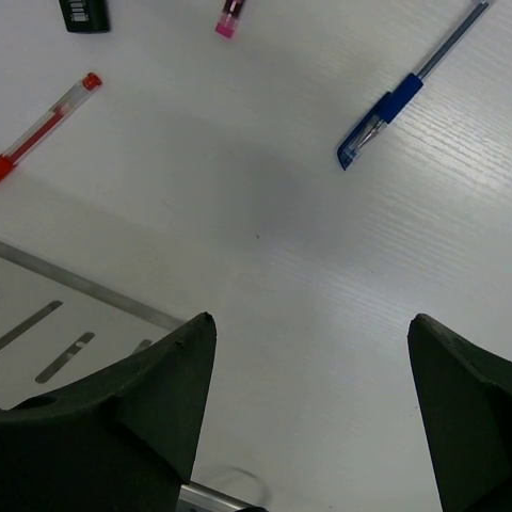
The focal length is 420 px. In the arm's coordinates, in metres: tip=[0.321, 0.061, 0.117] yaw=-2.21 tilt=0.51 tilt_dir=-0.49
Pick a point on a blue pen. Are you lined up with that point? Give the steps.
Blue pen: at (386, 111)
Spot straight below the gripper: (329, 223)
Error right in the picture ≈ 0.033 m
Error up in the picture ≈ 0.069 m
Picture right, in the arm's axes = (cos(yaw), sin(yaw)) = (cos(-2.21), sin(-2.21)) = (-0.597, -0.803)
Picture up, in the arm's axes = (-sin(yaw), cos(yaw)) = (0.803, -0.597)
Move = error right × picture right + error up × picture up = 0.033 × (-0.597, -0.803) + 0.069 × (0.803, -0.597) = (0.036, -0.068) m
Target = tip + move = (0.321, 0.061) + (0.036, -0.068) = (0.357, -0.007) m
Length of the move = √(0.036² + (-0.068)²) = 0.077 m
Lined up (within 0.02 m)? 0.077 ≥ 0.02, so no
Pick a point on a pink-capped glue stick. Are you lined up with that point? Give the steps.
Pink-capped glue stick: at (229, 15)
Spot straight below the gripper: (329, 223)
Error right in the picture ≈ -0.054 m
Error up in the picture ≈ 0.120 m
Picture right, in the arm's axes = (cos(yaw), sin(yaw)) = (cos(-2.21), sin(-2.21)) = (-0.597, -0.803)
Picture up, in the arm's axes = (-sin(yaw), cos(yaw)) = (0.803, -0.597)
Move = error right × picture right + error up × picture up = -0.054 × (-0.597, -0.803) + 0.120 × (0.803, -0.597) = (0.129, -0.028) m
Target = tip + move = (0.321, 0.061) + (0.129, -0.028) = (0.450, 0.033) m
Length of the move = √(0.129² + (-0.028)²) = 0.132 m
Lined up (within 0.02 m)? 0.132 ≥ 0.02, so no
